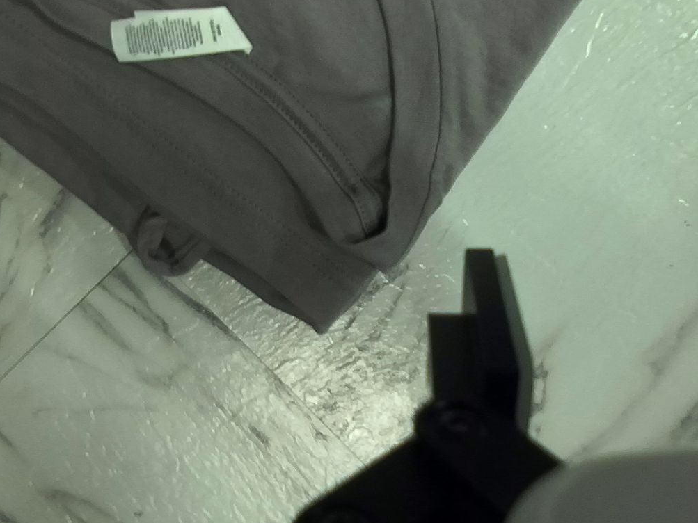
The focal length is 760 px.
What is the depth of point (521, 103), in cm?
33.5
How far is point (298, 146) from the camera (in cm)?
31.6
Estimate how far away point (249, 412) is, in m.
0.382
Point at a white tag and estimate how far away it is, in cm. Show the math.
Pixel: (179, 33)
Opposite edges: (110, 38), (240, 28)
Size in the image = sqrt((240 - 110)^2 + (38 - 28)^2) = 130 px
Actual size: about 5.4 cm
Distance from the camera = focal length * actual size / size in the image = 760 * 5.4 / 130 = 31.6 cm
